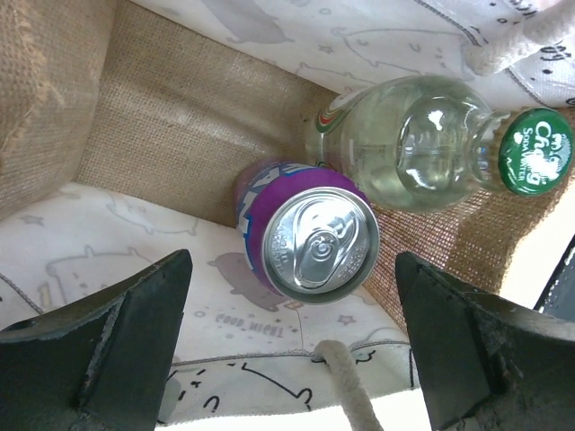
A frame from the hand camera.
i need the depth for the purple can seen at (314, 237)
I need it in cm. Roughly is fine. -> That's 15cm.
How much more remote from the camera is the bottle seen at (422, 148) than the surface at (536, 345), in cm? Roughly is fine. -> 8cm.
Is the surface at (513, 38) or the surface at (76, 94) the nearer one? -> The surface at (513, 38), I think.
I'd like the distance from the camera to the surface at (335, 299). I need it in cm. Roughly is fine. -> Close to 16cm.
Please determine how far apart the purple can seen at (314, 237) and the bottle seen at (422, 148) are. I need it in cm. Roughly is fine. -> About 6cm apart.
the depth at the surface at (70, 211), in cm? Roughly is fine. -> Roughly 17cm from the viewpoint.
